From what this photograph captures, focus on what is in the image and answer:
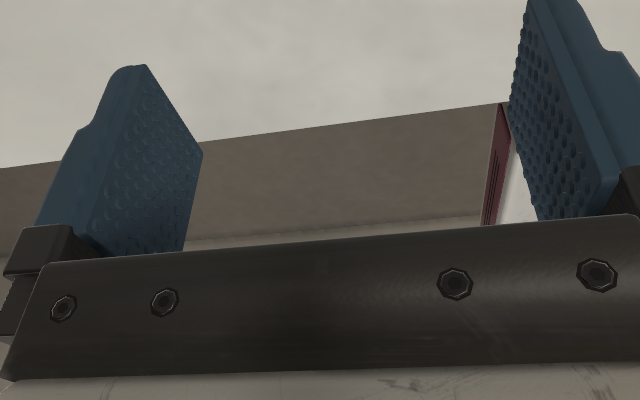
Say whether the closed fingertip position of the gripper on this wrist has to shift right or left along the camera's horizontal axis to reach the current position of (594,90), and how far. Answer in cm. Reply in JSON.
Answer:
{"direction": "right", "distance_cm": 4.6}

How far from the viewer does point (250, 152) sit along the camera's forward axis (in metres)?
1.46

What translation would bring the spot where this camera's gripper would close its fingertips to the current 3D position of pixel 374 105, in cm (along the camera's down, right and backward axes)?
(-2.3, 2.7, -13.5)

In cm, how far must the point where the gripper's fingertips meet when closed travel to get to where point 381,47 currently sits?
11.5

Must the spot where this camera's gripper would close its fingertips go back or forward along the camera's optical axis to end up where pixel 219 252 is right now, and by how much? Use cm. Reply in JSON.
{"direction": "back", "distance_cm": 5.4}

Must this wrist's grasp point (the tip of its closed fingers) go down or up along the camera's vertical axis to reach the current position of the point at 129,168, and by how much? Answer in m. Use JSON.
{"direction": "down", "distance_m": 0.023}

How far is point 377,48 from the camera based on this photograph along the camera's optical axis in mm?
230

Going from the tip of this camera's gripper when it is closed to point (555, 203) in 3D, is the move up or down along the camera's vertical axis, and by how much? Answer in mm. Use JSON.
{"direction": "down", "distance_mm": 32}

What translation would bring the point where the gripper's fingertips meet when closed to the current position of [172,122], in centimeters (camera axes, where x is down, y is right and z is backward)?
(0.8, -4.7, -0.5)

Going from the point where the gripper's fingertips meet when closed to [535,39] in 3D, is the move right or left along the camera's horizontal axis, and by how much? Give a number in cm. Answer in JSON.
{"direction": "right", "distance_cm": 4.2}

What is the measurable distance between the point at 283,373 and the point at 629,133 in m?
0.07

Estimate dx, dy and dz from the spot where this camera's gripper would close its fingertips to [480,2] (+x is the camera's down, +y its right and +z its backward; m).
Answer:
(-0.059, 0.069, -0.081)

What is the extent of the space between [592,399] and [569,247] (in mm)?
20

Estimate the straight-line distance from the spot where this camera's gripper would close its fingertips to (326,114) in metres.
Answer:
0.14

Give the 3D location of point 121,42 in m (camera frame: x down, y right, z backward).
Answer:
(-0.080, -0.100, -0.231)

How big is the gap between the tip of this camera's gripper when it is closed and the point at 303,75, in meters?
0.12

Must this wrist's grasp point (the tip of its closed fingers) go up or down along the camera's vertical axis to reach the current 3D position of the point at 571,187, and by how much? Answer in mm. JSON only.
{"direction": "down", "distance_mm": 29}

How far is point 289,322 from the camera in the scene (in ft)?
0.21

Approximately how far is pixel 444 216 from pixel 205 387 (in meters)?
1.76

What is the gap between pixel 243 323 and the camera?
2.58 inches
